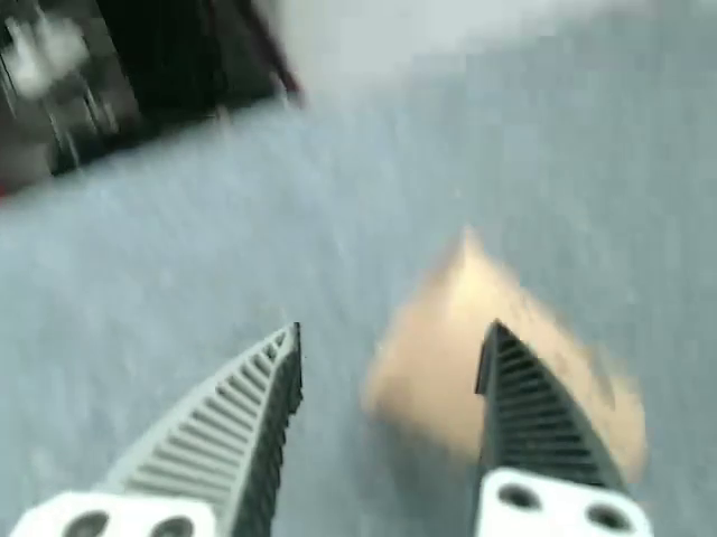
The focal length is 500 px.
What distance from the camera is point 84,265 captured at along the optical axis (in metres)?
0.21

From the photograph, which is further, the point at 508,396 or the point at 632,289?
the point at 632,289

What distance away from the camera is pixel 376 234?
226mm

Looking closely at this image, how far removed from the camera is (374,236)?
226mm

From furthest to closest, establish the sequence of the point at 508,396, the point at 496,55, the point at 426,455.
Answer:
the point at 496,55 → the point at 426,455 → the point at 508,396

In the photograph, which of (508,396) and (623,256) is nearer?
(508,396)

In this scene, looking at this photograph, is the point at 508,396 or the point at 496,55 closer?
the point at 508,396

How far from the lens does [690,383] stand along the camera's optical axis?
215mm

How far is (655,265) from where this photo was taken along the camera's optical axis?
22.9 cm

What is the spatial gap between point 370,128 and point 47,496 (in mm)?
205

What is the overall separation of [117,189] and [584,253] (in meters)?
0.21

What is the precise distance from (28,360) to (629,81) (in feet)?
1.01

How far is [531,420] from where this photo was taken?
0.321 ft

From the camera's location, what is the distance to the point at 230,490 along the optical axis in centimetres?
8.2

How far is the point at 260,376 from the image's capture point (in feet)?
0.35

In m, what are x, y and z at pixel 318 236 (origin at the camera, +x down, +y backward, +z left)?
(-0.019, -0.224, 0.017)

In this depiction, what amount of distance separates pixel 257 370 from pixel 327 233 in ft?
0.40

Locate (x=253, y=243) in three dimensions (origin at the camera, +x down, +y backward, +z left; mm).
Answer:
(-16, -221, 45)

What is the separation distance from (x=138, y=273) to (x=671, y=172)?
0.823ft

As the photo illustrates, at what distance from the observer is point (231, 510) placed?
78mm

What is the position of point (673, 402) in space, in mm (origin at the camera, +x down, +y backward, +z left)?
(51, -212, -133)

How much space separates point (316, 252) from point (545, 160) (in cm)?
11.9

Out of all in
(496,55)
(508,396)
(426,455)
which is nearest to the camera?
(508,396)
